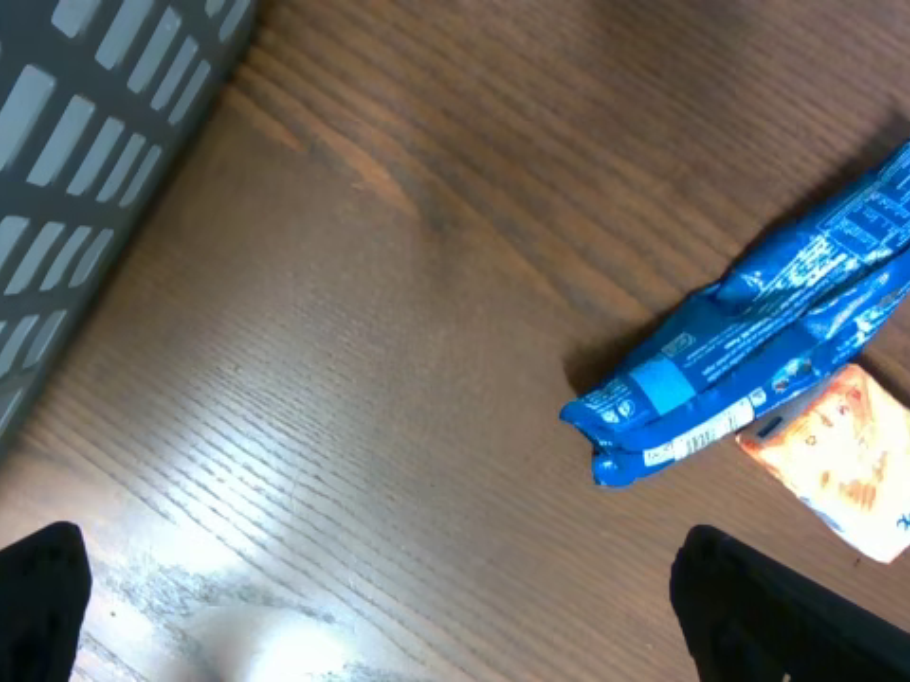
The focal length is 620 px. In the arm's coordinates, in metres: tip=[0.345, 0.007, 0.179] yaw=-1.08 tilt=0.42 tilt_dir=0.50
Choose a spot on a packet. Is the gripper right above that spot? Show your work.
Packet: at (761, 334)
Where the gripper would land: (375, 399)
Error right in the image ≈ 0.159 m
Error up in the image ≈ 0.033 m
Image right, in the arm's axes = (cos(yaw), sin(yaw)) = (cos(-1.08), sin(-1.08)) = (0.471, -0.882)
Image up, in the arm's axes = (-sin(yaw), cos(yaw)) = (0.882, 0.471)
Move = error right × image right + error up × image up = 0.159 × (0.471, -0.882) + 0.033 × (0.882, 0.471) = (0.104, -0.125) m
Target = tip + move = (0.345, 0.007) + (0.104, -0.125) = (0.449, -0.118) m
Distance to move = √(0.104² + (-0.125)²) = 0.163 m
Lined up (within 0.02 m)? 0.163 ≥ 0.02, so no
